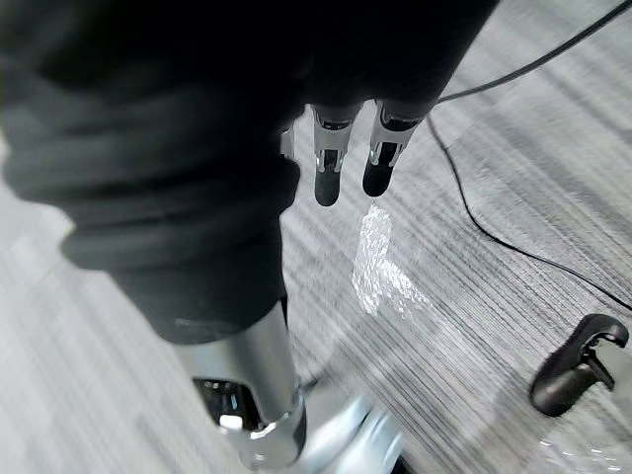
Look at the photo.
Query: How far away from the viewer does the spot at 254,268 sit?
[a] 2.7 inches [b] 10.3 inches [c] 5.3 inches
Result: a
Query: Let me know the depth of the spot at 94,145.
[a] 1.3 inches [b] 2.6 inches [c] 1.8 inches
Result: c
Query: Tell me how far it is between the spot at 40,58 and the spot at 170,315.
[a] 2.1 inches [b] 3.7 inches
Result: a
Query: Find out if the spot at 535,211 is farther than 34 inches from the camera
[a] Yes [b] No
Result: b
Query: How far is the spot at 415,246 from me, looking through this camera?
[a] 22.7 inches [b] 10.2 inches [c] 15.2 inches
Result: a
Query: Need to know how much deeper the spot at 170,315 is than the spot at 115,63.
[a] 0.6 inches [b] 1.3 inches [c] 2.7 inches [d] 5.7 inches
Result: b
